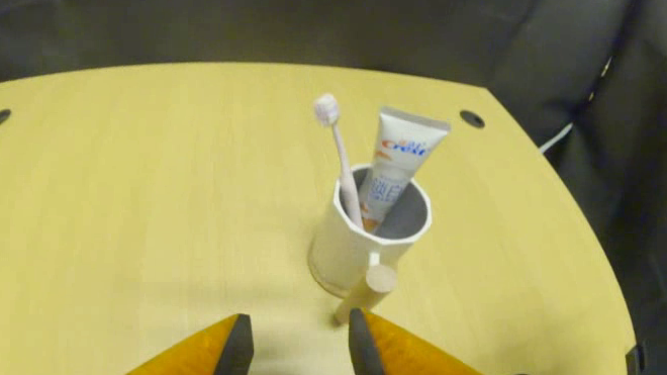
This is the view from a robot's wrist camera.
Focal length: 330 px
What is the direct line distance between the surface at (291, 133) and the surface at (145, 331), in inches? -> 13.8
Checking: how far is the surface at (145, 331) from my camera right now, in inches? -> 9.2
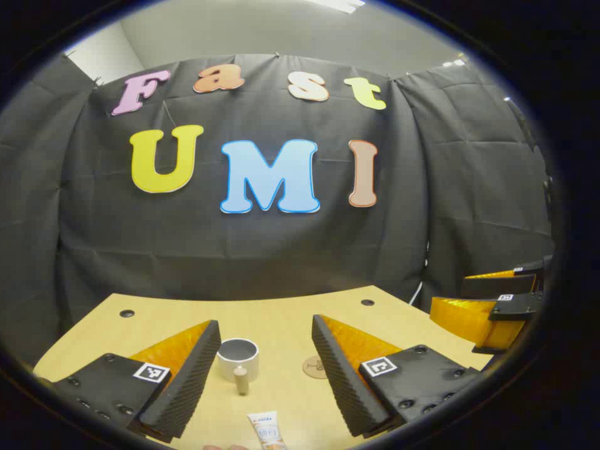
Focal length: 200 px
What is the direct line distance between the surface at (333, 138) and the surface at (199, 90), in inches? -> 26.8
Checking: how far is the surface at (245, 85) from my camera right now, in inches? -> 28.3
